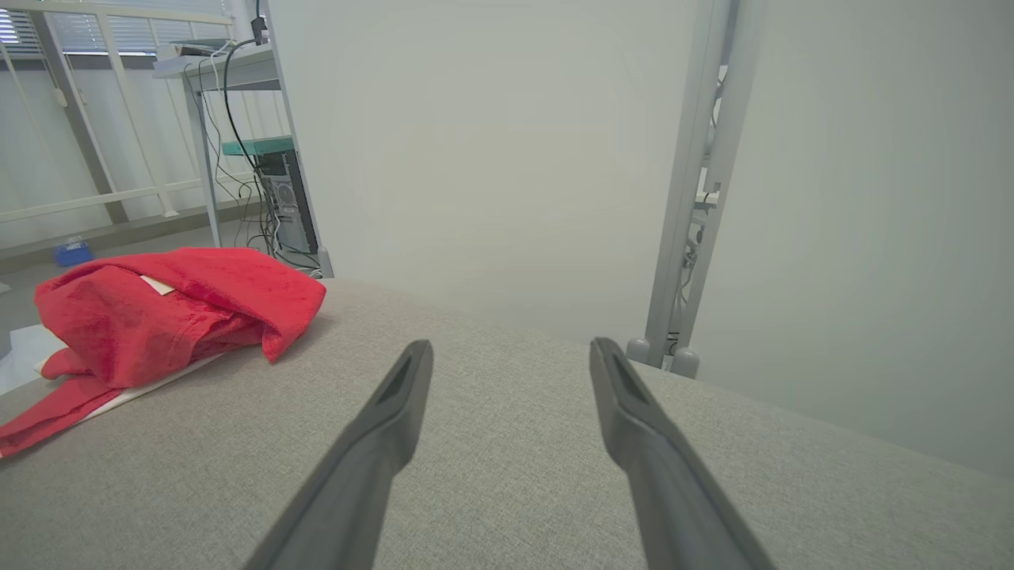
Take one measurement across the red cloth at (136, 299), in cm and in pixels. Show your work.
Physical span ≈ 11.6 cm
Edges: (121, 256), (164, 376)
Span in pixels = √((164 - 121)² + (376 - 256)²) = 127 px
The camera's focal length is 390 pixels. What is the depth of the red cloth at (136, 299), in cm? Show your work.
Distance = focal length · physical span / span in pixels = 390 · 11.6 / 127 = 35.6 cm
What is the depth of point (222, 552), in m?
0.216
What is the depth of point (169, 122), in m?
2.334
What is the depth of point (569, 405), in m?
0.321
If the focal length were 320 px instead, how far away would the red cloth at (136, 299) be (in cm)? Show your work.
Distance = focal length · physical span / span in pixels = 320 · 11.6 / 127 = 29.2 cm
